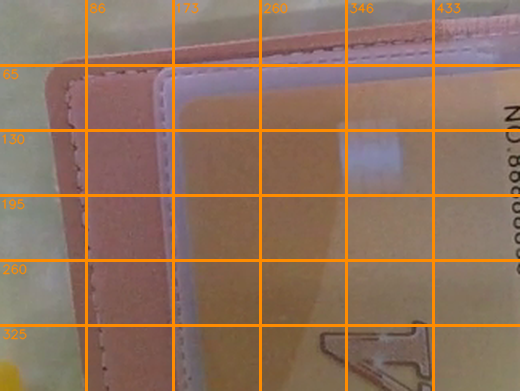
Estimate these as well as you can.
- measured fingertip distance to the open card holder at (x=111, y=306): 34 mm
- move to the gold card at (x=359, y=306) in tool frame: right 4 mm, up 9 mm, forward 1 mm
